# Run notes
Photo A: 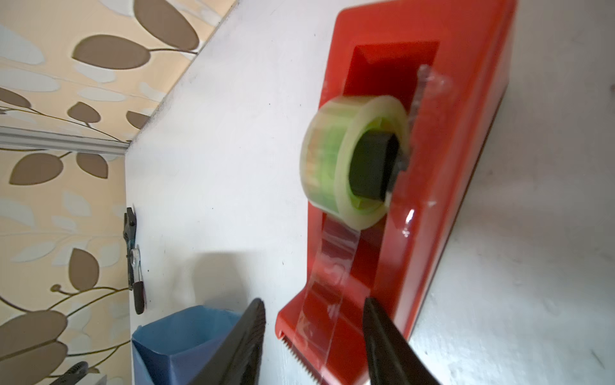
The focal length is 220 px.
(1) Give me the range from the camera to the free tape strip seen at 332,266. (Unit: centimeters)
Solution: Depth: 10.5 centimetres.
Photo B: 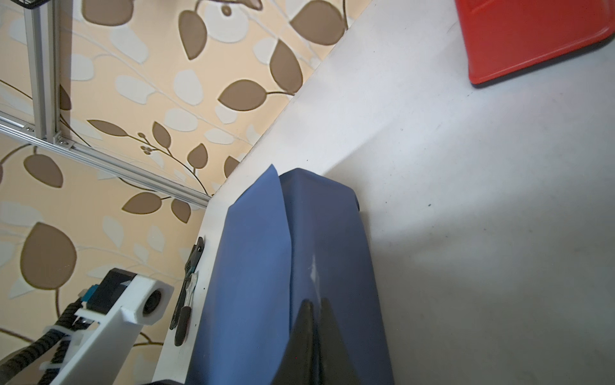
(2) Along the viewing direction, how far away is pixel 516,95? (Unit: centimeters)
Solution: Depth: 13.0 centimetres.
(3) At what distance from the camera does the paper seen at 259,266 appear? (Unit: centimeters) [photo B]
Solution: Close to 12.9 centimetres.
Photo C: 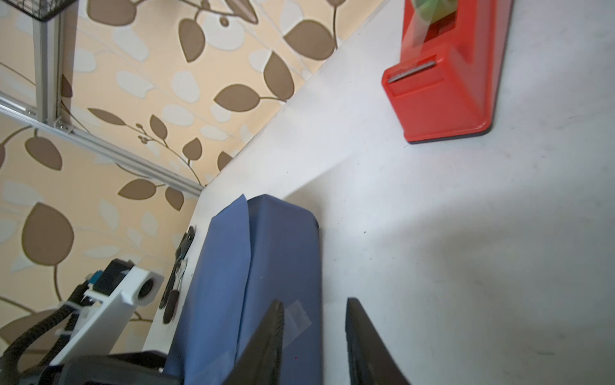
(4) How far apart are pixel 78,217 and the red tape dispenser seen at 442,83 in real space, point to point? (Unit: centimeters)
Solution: They're about 85.7 centimetres apart.
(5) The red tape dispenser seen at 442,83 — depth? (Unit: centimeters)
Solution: Approximately 13.1 centimetres.
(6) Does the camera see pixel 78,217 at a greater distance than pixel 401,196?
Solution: yes
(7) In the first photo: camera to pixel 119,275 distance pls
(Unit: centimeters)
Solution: About 64.3 centimetres.
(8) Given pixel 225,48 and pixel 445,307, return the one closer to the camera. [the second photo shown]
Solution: Pixel 445,307 is closest.
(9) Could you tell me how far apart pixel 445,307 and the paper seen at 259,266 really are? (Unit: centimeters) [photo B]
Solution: It comes to 10.7 centimetres.
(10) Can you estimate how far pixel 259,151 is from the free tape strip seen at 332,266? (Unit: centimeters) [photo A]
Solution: The distance is about 15.6 centimetres.
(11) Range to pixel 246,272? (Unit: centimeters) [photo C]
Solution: The camera is 15.8 centimetres from pixel 246,272.
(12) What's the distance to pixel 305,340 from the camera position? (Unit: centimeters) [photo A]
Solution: 9.8 centimetres from the camera.
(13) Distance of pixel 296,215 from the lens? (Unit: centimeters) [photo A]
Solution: Pixel 296,215 sits about 19.1 centimetres away.
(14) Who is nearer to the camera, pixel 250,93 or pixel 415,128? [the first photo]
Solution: The closer one is pixel 415,128.
